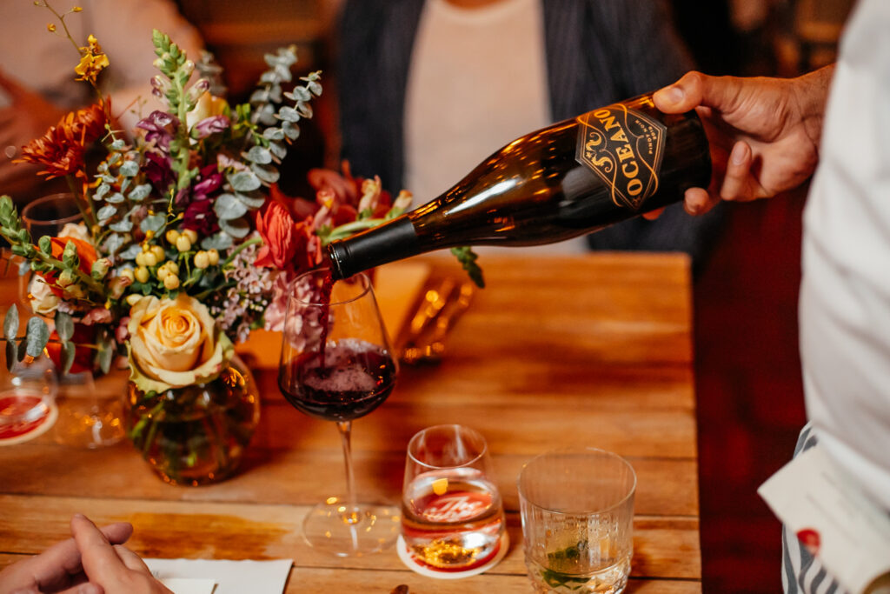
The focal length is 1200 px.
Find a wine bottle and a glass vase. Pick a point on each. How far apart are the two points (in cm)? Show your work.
Wine bottle: pixel (549, 185), depth ≈ 96.5 cm
Glass vase: pixel (195, 427), depth ≈ 96.5 cm
Difference across the image ≈ 34.3 cm
Depth difference = 96.5 - 96.5 = 0.0 cm
Straight-line distance = sqrt(difference across the image^2 + depth difference^2) = sqrt(34.3^2 + 0.0^2) = 34.3 cm
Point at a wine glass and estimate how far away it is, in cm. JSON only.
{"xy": [340, 393], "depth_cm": 88.9}
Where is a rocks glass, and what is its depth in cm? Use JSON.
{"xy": [451, 499], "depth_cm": 87.4}
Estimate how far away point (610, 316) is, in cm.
122.3
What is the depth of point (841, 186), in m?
0.644
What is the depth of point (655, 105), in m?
0.943
